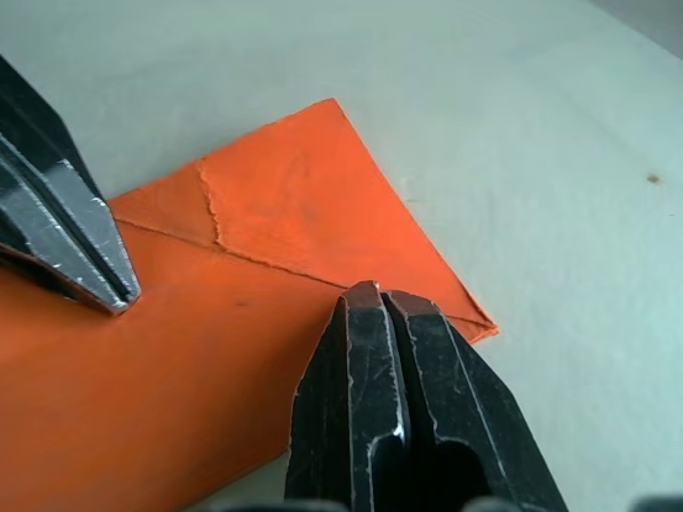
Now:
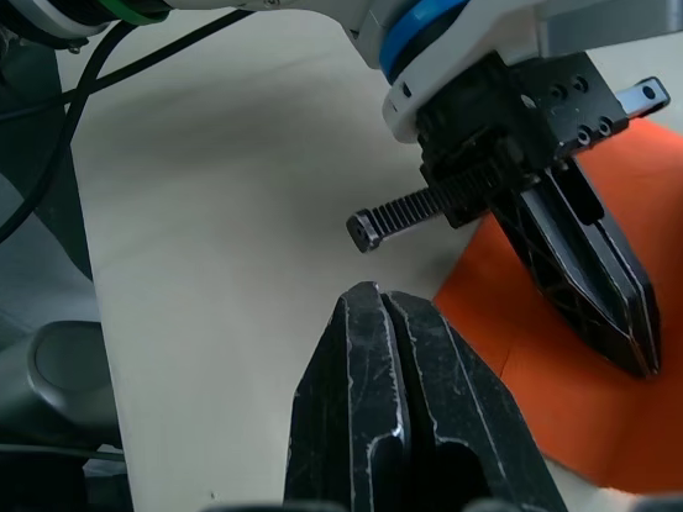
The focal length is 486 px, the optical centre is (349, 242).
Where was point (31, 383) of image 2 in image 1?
out of view
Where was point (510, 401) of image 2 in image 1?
on the gripper
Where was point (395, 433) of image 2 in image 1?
on the gripper
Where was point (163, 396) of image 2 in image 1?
out of view
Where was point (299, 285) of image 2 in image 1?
out of view
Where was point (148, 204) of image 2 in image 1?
out of view
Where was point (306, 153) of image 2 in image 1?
out of view
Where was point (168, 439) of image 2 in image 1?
out of view
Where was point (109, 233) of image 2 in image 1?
out of view
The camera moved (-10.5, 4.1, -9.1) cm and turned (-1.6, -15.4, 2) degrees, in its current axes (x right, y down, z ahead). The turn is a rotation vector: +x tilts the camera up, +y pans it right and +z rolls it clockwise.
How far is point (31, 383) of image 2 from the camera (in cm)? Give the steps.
Match in image 1: out of view, so can't triangulate
Estimated depth ≈ 31.4 cm
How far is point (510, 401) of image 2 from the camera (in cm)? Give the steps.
Match in image 1: it moves with the camera, so can't triangulate
Estimated depth ≈ 6.6 cm
